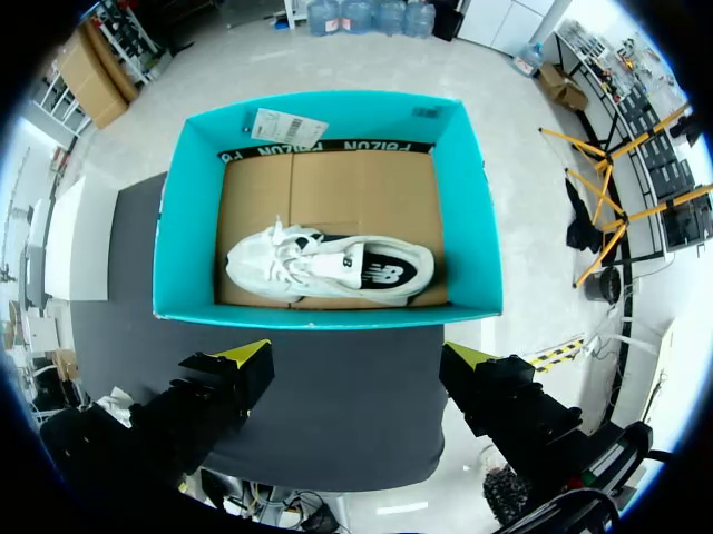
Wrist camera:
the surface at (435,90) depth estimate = 132 centimetres
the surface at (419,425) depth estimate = 34 centimetres
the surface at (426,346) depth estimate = 36 centimetres
